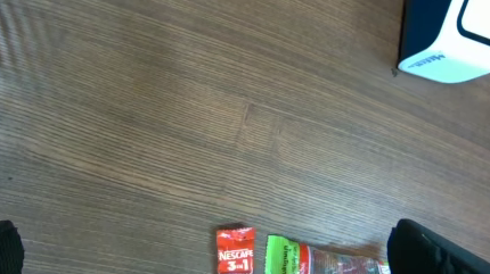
Would the gripper still be short of the packet at pixel <235, 240> after advancing 9 centimeters in the direction it points? Yes or no?
Yes.
sideways move needed to align with the packet at pixel <235, 240>? (in centimetres) Digits only. Use signs: + is right.
2.4
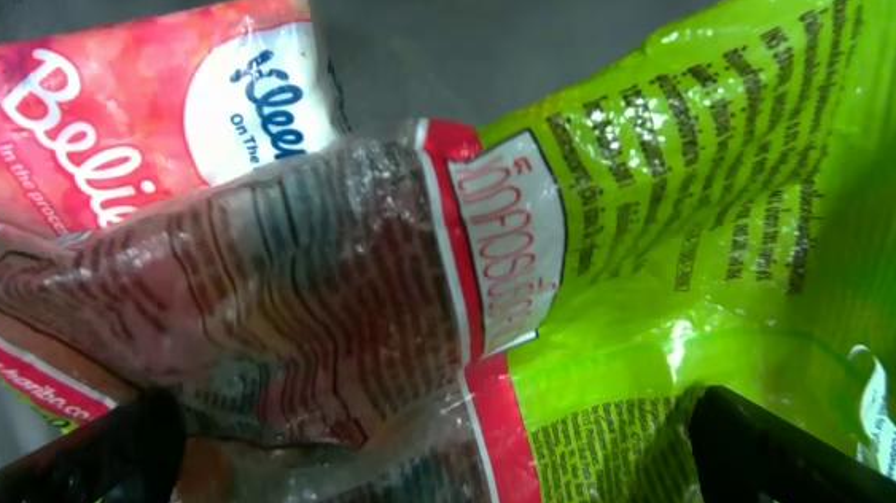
sideways move needed to align with the packet at pixel <99, 120>? (in centimetres) Digits only. Use signs: + is right.
-6.0
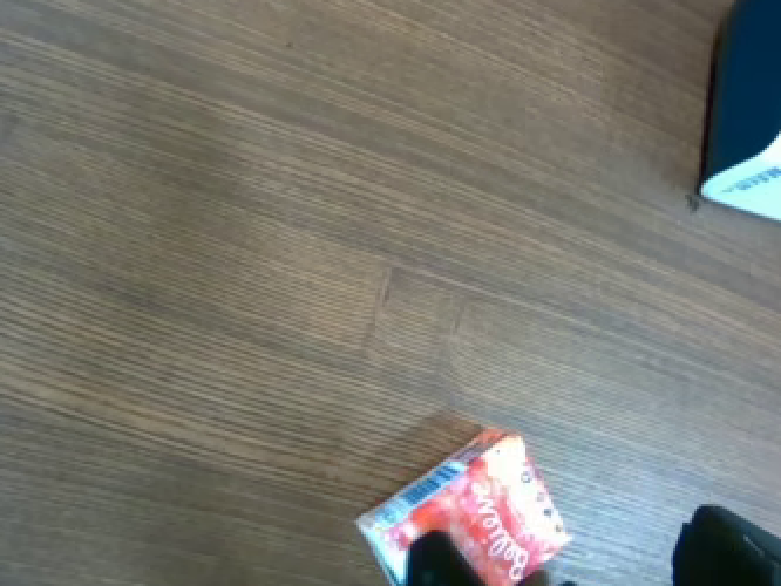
sideways move needed to align with the snack bag at pixel <479, 500>? (in centimetres) Digits only. Count right as positive.
7.3
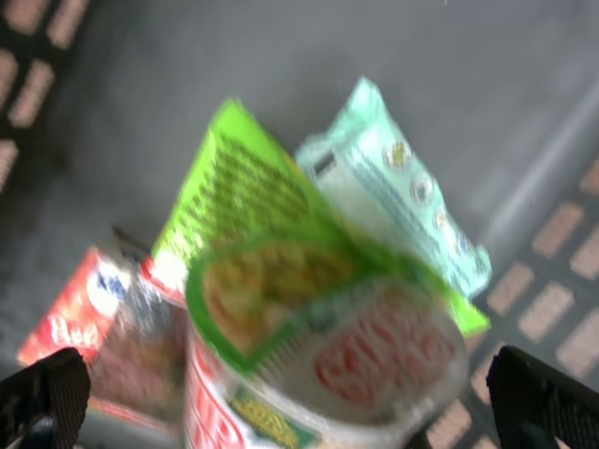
sideways move needed to align with the packet at pixel <366, 170>? (in centimetres) Digits only. Positive means right.
3.2
